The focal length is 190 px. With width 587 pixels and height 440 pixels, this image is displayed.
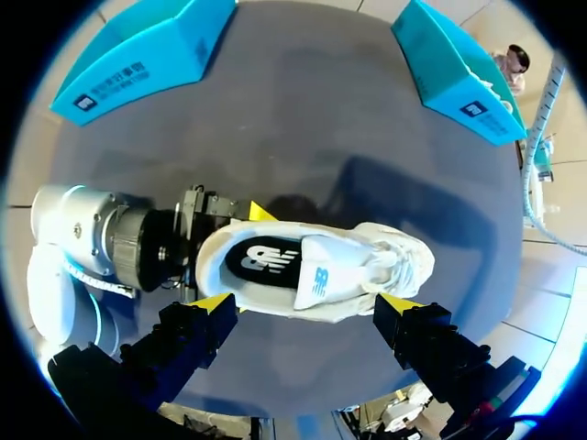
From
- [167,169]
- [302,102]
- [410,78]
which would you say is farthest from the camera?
[410,78]

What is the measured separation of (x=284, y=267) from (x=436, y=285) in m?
0.292

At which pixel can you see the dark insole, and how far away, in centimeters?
[266, 260], 20.3 centimeters

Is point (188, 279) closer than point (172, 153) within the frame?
Yes

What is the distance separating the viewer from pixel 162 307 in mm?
216

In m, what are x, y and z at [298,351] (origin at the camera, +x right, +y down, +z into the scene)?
(-0.012, 0.195, 0.253)

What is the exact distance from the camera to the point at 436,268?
0.957ft

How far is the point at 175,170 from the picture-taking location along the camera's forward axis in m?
0.215

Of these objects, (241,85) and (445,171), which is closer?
(241,85)

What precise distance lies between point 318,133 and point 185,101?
21.8 centimetres

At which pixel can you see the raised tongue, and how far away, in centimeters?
(322,274), 15.0 centimeters

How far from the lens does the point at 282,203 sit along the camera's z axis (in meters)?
0.243

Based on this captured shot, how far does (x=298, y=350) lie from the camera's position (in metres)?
0.253

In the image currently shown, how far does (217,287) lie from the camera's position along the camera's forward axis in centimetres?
13.5

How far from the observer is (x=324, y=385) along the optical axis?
26.3cm

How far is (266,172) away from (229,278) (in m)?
0.136

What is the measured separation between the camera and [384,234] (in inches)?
8.04

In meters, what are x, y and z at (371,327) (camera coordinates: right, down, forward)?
(0.106, 0.168, 0.272)

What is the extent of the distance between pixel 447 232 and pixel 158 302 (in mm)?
510
